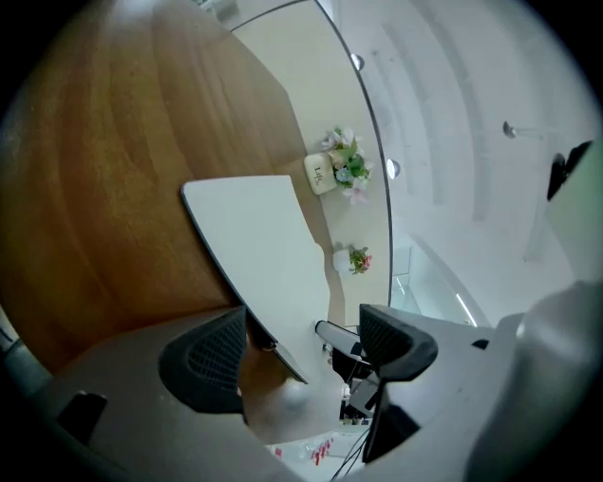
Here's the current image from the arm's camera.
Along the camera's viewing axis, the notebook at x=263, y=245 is fourteen centimetres out.
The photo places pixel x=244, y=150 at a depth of thirteen centimetres.
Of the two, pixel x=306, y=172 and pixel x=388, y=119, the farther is pixel x=388, y=119.
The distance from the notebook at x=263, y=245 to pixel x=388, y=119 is six hundred four centimetres.
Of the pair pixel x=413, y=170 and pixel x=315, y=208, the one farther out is pixel x=413, y=170.
